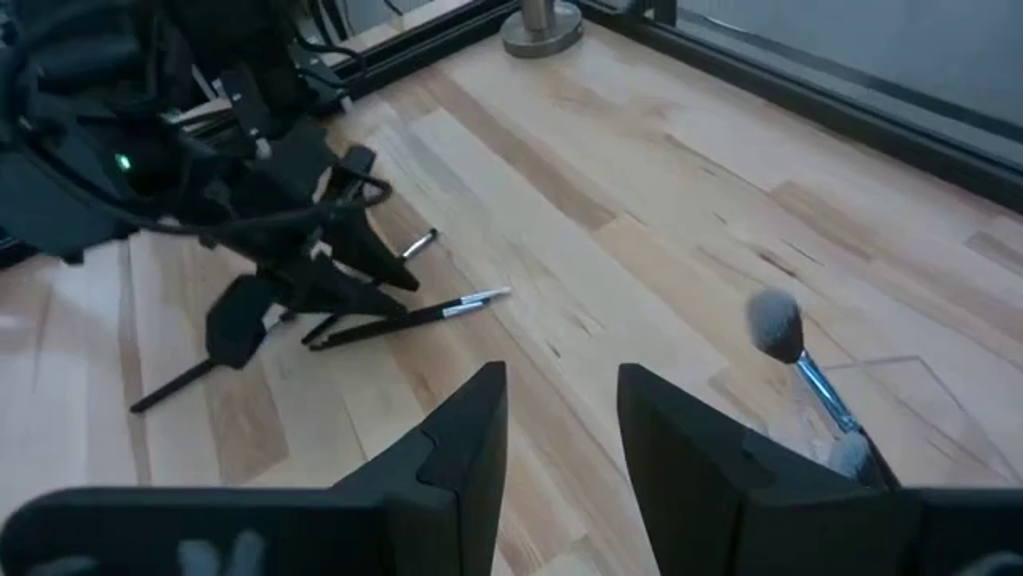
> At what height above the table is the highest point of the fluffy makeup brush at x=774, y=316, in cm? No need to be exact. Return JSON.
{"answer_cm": 12}
